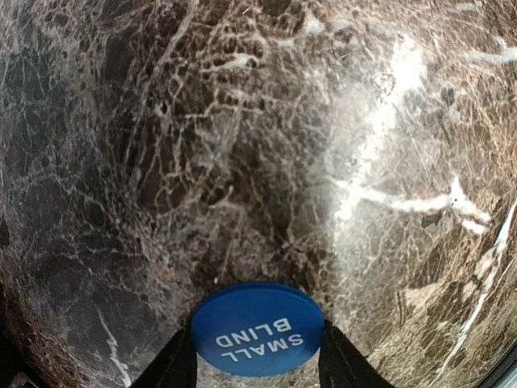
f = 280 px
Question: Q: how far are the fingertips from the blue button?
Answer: ~0.9 centimetres

